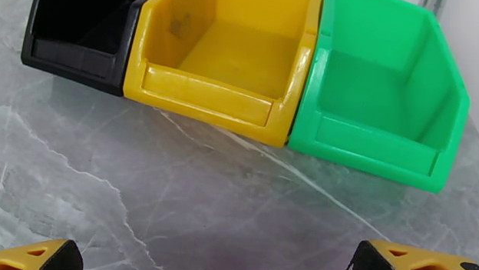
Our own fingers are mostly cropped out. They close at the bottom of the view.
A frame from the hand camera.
What is the distance that the fingertips are from the yellow bin at (224, 43)? approx. 25.8 cm
What is the distance that the fingertips are from the black bin at (84, 15)? approx. 29.8 cm
What is the distance that the fingertips are from the green bin at (384, 106)? approx. 24.5 cm
